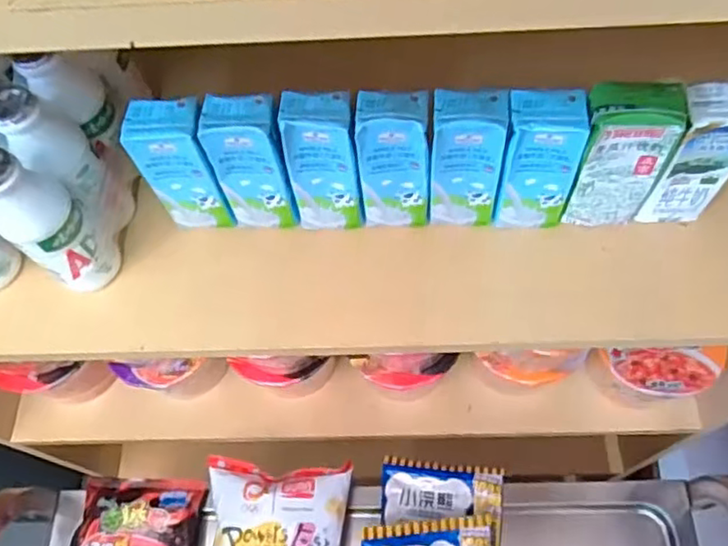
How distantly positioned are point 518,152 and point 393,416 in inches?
16.63

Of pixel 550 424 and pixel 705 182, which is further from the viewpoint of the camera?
pixel 550 424

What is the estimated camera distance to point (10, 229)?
16.51 inches

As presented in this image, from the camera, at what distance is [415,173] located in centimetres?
46.3

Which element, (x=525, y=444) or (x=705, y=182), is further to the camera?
(x=525, y=444)

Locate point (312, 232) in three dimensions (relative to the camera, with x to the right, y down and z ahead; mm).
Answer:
(-42, -33, 522)

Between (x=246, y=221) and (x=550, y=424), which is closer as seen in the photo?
(x=246, y=221)

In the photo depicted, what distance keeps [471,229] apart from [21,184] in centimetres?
32.0

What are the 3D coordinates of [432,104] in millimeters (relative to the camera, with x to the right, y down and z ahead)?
(46, -112, 423)

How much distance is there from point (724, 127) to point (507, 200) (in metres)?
0.148

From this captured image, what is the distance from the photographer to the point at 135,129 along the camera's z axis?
429 millimetres

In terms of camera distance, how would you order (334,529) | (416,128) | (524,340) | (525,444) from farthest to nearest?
(525,444) → (334,529) → (524,340) → (416,128)

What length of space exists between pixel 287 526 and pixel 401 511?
12.7 centimetres

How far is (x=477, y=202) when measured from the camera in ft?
1.585

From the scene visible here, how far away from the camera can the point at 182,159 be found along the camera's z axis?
1.483 ft

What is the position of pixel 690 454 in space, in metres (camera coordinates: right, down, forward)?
(0.561, 0.311, 1.086)

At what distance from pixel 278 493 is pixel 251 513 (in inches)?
1.28

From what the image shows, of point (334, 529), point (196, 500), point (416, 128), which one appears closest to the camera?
point (416, 128)

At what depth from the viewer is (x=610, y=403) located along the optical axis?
76.3 cm

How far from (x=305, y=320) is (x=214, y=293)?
8.2cm

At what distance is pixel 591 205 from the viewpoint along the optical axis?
47.9 centimetres

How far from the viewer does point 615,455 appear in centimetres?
100.8

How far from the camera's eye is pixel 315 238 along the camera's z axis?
0.521 metres
